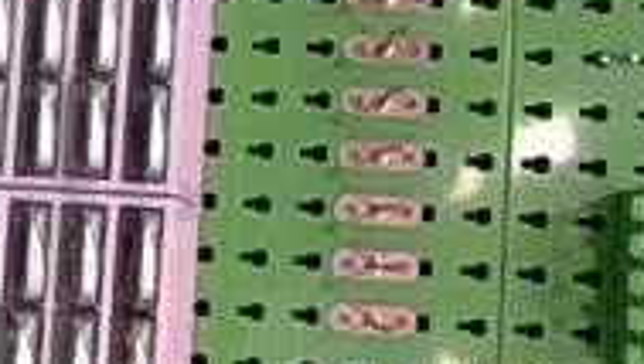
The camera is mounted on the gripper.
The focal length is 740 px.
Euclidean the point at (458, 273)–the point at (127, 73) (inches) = 14
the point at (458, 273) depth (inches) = 27
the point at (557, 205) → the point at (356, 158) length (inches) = 7
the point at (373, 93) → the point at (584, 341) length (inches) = 11
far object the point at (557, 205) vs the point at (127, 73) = point at (557, 205)
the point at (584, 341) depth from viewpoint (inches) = 27
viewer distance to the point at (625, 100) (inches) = 28
